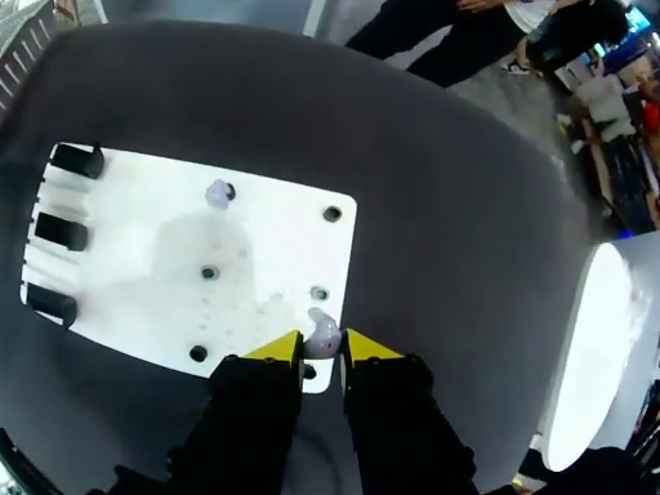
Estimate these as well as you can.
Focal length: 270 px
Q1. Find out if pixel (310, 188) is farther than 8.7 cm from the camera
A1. Yes

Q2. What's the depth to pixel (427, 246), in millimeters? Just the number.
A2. 226

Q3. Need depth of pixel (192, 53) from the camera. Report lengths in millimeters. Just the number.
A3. 191

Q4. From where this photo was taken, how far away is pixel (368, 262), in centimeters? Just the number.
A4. 21.2

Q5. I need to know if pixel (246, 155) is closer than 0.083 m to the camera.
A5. No

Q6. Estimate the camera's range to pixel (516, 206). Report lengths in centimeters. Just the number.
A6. 26.1

